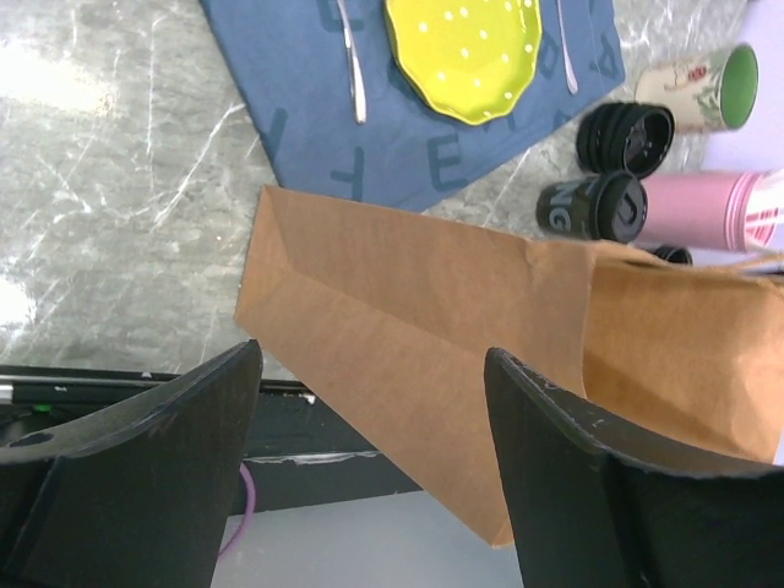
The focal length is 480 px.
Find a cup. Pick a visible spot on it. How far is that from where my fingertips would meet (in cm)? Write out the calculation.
Where the fingertips would meet: pixel (371, 354), depth ≈ 14.9 cm
Cup: pixel (708, 91), depth ≈ 58.7 cm
Forward = object depth − fingertip depth = 58.7 − 14.9 = 43.8 cm
Right of the fingertips ≈ 40.0 cm
Down from the fingertips ≈ -27.3 cm
Distance = √(forward² + right² + down²) = √(43.8² + 40.0² + (-27.3)²) = 65.3 cm
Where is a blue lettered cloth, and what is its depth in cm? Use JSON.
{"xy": [412, 156], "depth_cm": 47.6}
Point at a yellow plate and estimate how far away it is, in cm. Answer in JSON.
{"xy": [467, 54], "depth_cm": 48.2}
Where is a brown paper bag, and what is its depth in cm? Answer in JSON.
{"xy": [380, 303], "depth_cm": 26.7}
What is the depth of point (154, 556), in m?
0.085
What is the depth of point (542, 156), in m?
0.584
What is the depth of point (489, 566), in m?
0.682
